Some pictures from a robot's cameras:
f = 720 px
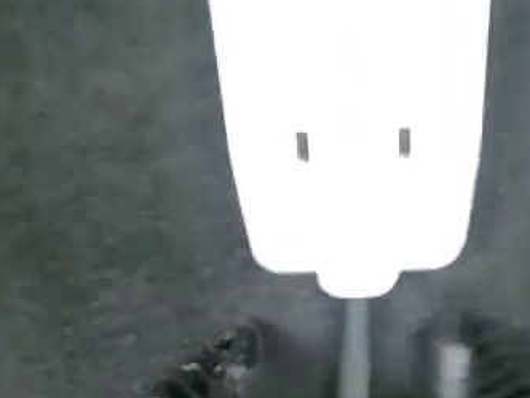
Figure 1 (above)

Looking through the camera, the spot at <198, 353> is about 11.9 centimetres away.
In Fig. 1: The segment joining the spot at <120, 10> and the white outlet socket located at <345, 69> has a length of 3.1 centimetres.
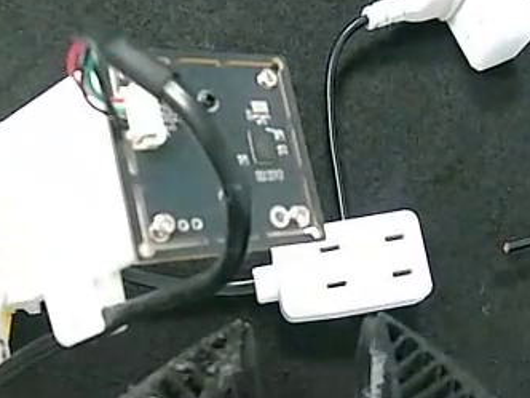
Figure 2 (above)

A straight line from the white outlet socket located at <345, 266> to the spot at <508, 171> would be 8.7 centimetres long.
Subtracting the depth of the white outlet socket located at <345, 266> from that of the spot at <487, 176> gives 4.1 centimetres.
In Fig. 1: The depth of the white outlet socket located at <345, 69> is 9.6 centimetres.
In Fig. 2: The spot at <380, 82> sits 28.1 centimetres from the camera.
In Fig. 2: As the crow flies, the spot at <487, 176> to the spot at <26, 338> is 17.5 centimetres.
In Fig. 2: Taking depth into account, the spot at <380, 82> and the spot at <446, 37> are 3.5 centimetres apart.
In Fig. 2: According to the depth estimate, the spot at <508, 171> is 27.6 centimetres from the camera.
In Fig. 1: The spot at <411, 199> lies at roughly 10.3 centimetres from the camera.
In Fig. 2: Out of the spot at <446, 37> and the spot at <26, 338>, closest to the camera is the spot at <26, 338>.
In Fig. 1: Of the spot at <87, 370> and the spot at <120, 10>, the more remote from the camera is the spot at <87, 370>.
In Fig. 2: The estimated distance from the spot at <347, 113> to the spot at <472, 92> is 5.2 centimetres.
